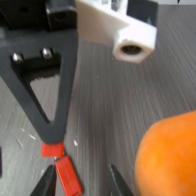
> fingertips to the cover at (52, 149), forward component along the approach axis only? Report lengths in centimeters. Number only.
1.4
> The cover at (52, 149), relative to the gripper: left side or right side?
left
